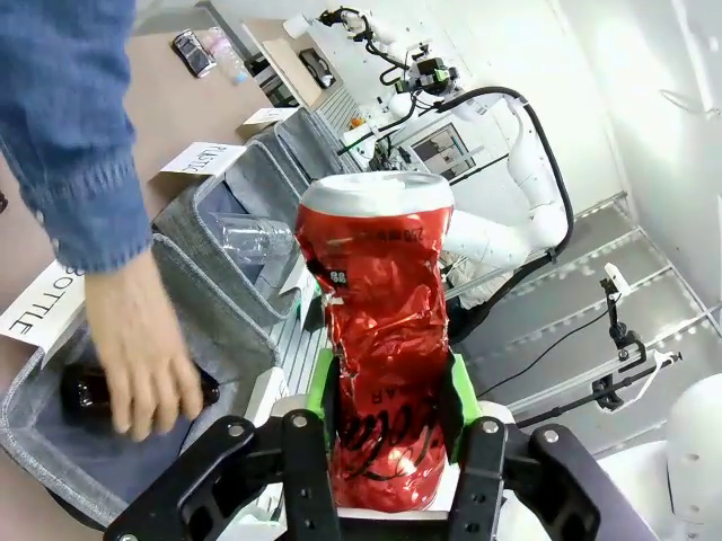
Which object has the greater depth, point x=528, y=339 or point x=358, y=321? point x=528, y=339
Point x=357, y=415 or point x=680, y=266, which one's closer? point x=357, y=415
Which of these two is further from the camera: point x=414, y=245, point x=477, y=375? point x=477, y=375
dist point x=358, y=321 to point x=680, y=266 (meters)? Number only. 3.85
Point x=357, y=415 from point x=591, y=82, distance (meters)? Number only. 3.89
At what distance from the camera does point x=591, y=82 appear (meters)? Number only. 2.93
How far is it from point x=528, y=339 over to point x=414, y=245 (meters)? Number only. 3.41
